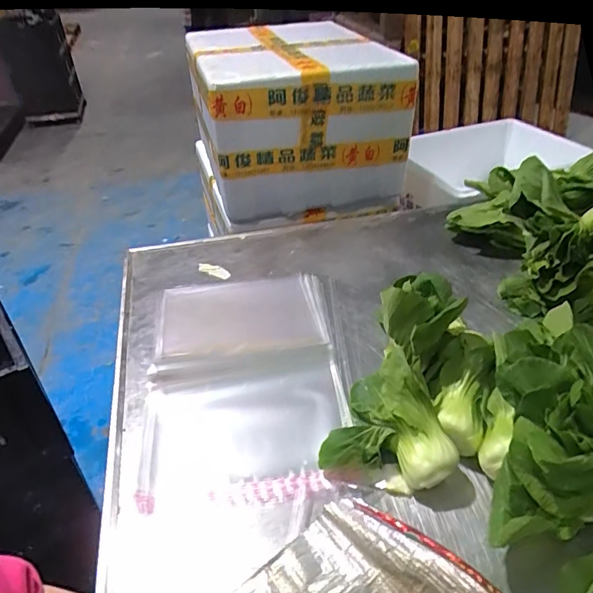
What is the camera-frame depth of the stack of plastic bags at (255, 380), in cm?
65.3
